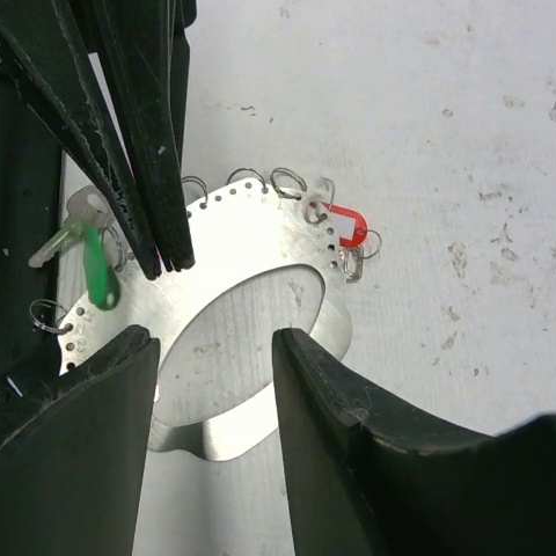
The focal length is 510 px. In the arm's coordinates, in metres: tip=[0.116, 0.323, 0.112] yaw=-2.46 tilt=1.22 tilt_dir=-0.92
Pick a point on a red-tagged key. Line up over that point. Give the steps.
Red-tagged key: pixel (348, 219)
Where the gripper would land: (197, 388)
Offset right in the picture ≈ 0.085 m
Offset up in the picture ≈ 0.096 m
Picture right, in the arm's axes = (cos(yaw), sin(yaw)) = (cos(-2.46), sin(-2.46)) = (-0.777, -0.630)
Picture up, in the arm's axes = (-sin(yaw), cos(yaw)) = (0.630, -0.777)
Move = offset right × picture right + offset up × picture up = 0.085 × (-0.777, -0.630) + 0.096 × (0.630, -0.777) = (-0.006, -0.128) m
New position = tip + move = (0.116, 0.323) + (-0.006, -0.128) = (0.110, 0.195) m
Length of the move = √((-0.006)² + (-0.128)²) = 0.128 m
Already lined up (within 0.02 m)? 0.128 ≥ 0.02, so no
